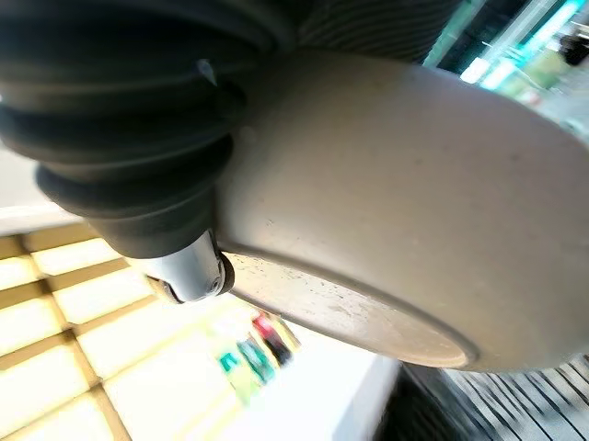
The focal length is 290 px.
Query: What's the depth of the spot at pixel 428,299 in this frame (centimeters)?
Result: 10.8 cm
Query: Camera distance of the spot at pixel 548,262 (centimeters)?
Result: 9.0 cm
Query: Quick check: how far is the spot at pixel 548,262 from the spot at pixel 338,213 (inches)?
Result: 2.6 in
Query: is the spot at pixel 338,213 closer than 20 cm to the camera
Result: yes
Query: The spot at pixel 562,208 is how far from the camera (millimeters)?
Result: 70 mm
